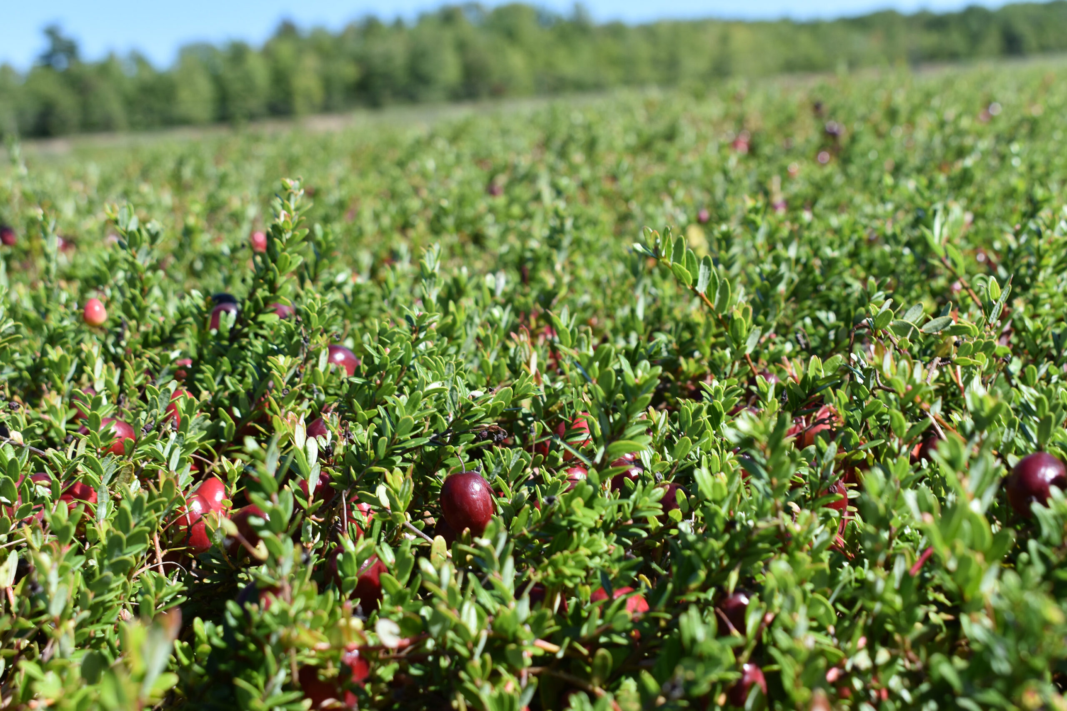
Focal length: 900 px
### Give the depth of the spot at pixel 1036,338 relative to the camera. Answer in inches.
12.6

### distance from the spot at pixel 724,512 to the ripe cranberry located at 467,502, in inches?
2.8

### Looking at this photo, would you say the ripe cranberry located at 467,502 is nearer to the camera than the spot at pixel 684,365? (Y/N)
Y

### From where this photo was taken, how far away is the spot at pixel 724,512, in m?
0.223

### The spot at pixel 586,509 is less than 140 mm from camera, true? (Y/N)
N

